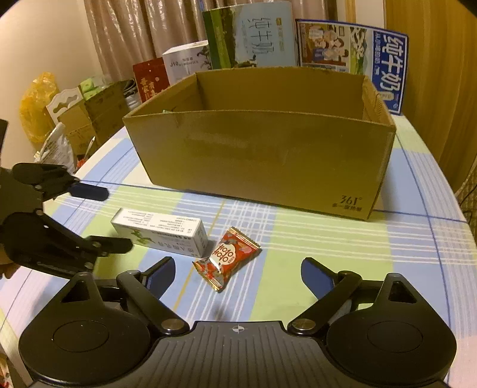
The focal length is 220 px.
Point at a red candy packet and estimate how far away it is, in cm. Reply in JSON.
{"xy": [228, 257], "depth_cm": 22.6}
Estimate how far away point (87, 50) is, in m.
1.24
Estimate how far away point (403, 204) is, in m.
0.25
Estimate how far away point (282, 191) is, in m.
0.26
